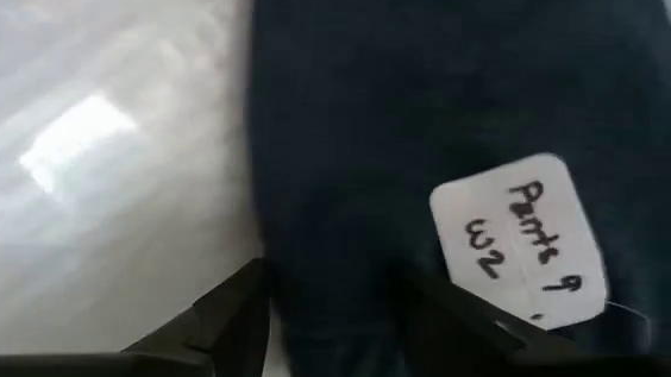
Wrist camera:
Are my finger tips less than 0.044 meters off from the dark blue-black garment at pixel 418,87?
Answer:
No.
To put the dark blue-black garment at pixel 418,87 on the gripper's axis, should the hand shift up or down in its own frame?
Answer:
Up.
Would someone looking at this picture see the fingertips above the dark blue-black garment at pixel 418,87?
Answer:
No.
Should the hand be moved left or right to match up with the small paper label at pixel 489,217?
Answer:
Right.
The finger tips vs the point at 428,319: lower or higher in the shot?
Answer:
Higher.
